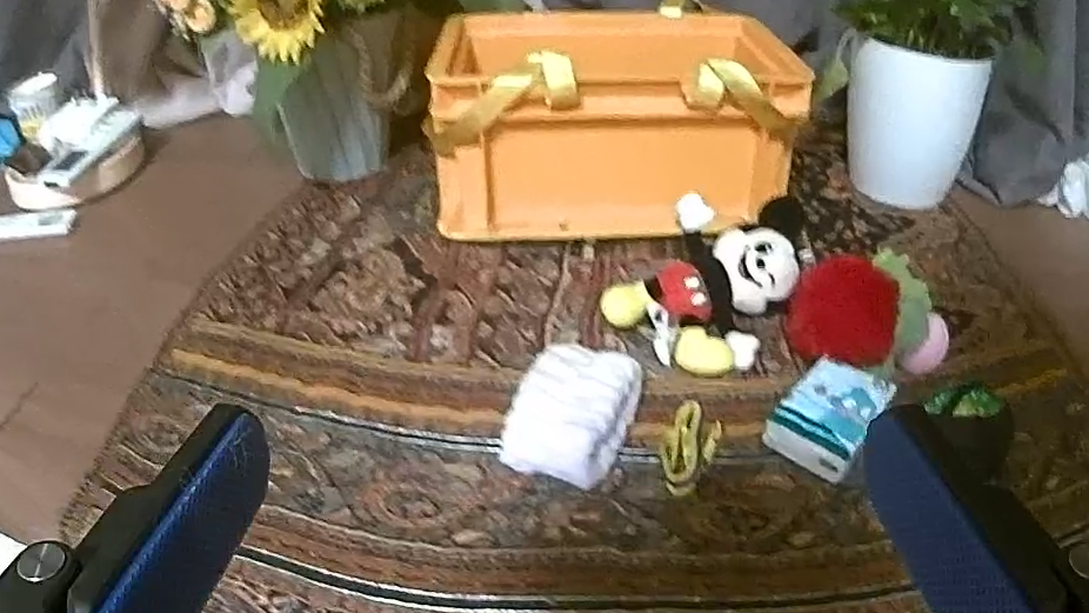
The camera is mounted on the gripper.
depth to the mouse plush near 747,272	47.3 cm
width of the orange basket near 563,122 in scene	28.9 cm
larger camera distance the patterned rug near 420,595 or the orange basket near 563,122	The orange basket
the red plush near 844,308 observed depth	41.1 cm
